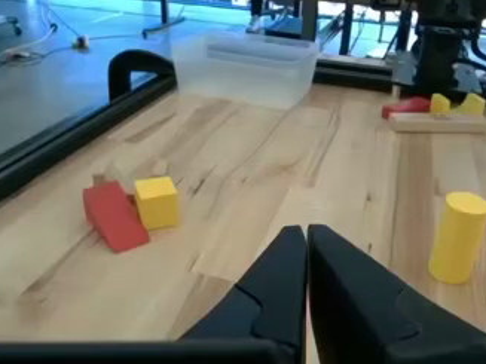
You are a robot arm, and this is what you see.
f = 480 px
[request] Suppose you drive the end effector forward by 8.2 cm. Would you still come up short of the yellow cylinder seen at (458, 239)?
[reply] Yes
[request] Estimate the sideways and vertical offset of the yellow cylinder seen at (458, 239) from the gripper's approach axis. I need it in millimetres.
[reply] It's 124 mm right and 105 mm down in the gripper's frame.
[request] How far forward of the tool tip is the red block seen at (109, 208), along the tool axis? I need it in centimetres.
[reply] 24.7 cm more.
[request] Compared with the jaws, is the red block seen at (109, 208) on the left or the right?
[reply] It's left for the red block seen at (109, 208).
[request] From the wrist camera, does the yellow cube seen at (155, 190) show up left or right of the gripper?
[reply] Looks like left.
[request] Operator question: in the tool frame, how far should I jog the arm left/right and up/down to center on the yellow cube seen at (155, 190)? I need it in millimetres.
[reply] The in-plane displacement from the gripper axis to the yellow cube seen at (155, 190) amounts to 94 mm left and 95 mm down.
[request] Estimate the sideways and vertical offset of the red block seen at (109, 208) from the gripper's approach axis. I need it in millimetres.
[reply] The alignment correction needed for the red block seen at (109, 208) in gripper coordinates is 130 mm left and 107 mm down.
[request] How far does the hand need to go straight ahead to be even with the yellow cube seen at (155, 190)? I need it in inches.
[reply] 10.0 in or so.
